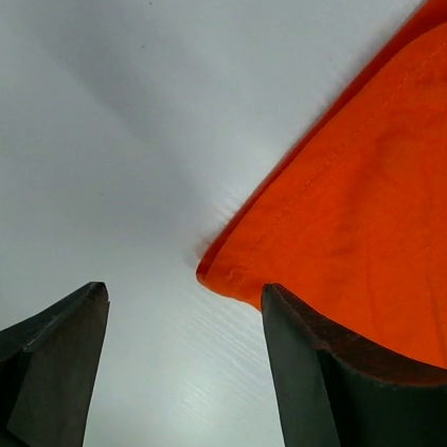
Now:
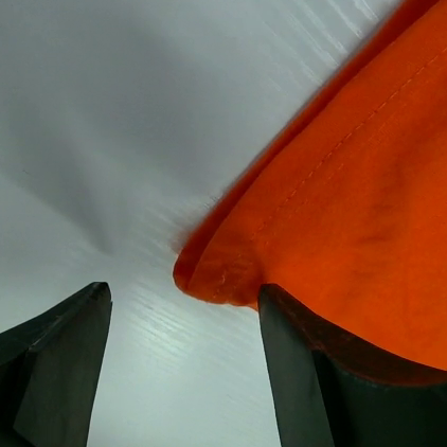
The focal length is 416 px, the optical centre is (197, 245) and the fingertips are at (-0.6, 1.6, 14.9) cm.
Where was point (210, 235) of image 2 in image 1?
[222, 243]
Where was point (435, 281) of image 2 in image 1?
[392, 289]
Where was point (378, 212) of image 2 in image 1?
[342, 231]
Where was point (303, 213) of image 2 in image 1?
[288, 230]
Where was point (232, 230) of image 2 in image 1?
[238, 239]
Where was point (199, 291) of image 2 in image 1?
[213, 283]
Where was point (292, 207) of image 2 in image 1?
[280, 225]
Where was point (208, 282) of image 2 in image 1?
[219, 275]
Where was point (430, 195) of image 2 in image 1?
[377, 219]
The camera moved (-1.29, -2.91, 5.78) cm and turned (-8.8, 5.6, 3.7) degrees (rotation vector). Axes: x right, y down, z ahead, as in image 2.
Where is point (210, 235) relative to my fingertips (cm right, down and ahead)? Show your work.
Match in image 1: (222, 243)
Lens distortion: small
Corrected for the turn = (222, 243) rotated by (8.8, -5.6, -3.7) degrees = (179, 178)
Disparity in y = 178 - 235 = -57 px
Pixels from centre = 178 - 245 = -67 px
Depth = (focal length · move down - pixels from centre · move ahead) / disparity = (416 · (-2.91) - (-67) · 5.78) / (-57) = (-1210.56 - (-387.26)) / (-57) = -823.3 / (-57) = 14.4 cm
Right of the camera = (x - centre x) · depth / focal length = (210 - 197) · 14.4 / 416 = 0.5 cm
Down from the camera = (y - centre y) · depth / focal length = (235 - 245) · 14.4 / 416 = -0.3 cm
Offset = (right, down, depth) - fingertips = (0.5, -0.3, 14.4) - (-0.6, 1.6, 14.9) = (1.1, -1.9, -0.5) cm
Between the fingers? maybe
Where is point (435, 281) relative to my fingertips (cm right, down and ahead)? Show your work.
Match in image 1: (392, 289)
Lens distortion: small
Corrected for the turn = (392, 289) rotated by (8.8, -5.6, -3.7) degrees = (344, 214)
Disparity in x = 344 - 435 = -91 px
Pixels from centre = 344 - 197 = 147 px
Depth = (focal length · move right - pixels from centre · move ahead) / disparity = (416 · (-1.29) - 147 · 5.78) / (-91) = (-536.64 - 849.66) / (-91) = -1386.3 / (-91) = 15.2 cm
Right of the camera = (x - centre x) · depth / focal length = (435 - 197) · 15.2 / 416 = 8.7 cm
Down from the camera = (y - centre y) · depth / focal length = (281 - 245) · 15.2 / 416 = 1.3 cm
Offset = (right, down, depth) - fingertips = (8.7, 1.3, 15.2) - (-0.6, 1.6, 14.9) = (9.3, -0.3, 0.3) cm
Between the fingers? no
